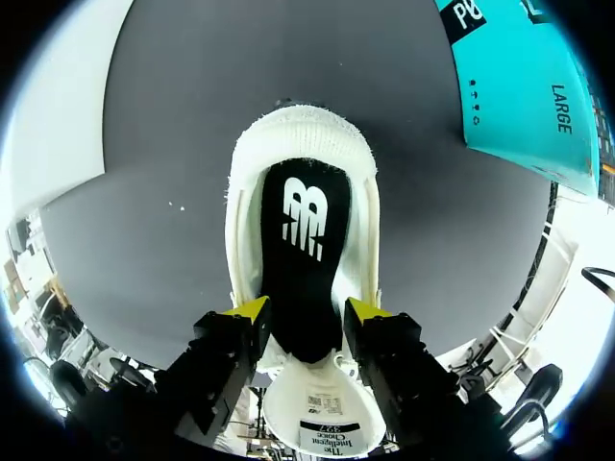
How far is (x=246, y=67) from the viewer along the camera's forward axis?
0.420ft

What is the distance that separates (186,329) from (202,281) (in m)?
0.107

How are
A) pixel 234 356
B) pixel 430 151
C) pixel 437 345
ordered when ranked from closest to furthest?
pixel 234 356
pixel 430 151
pixel 437 345

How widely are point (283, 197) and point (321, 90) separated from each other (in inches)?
3.83

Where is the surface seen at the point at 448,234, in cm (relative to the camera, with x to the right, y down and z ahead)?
(16.3, 1.0, 19.8)

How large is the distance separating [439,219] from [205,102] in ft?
0.850

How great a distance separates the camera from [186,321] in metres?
0.217

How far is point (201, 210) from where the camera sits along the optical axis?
16.9 cm

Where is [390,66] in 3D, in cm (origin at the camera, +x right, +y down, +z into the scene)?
(7.5, -14.7, 13.3)

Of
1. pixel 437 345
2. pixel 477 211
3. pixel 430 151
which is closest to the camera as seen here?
pixel 430 151

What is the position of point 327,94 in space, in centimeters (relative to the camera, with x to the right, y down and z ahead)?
(1.5, -10.9, 14.2)

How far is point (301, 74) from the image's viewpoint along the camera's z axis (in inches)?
5.30

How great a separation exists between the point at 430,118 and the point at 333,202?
5.42 inches

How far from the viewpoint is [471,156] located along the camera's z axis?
166mm

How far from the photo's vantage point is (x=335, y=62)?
0.132m

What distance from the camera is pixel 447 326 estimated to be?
266 mm

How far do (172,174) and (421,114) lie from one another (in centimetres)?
24.1

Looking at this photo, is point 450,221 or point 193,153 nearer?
point 193,153

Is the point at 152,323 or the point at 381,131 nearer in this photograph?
the point at 381,131

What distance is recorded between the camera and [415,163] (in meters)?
0.168

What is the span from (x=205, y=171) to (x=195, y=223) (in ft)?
0.166

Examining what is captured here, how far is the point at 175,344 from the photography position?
0.777 feet
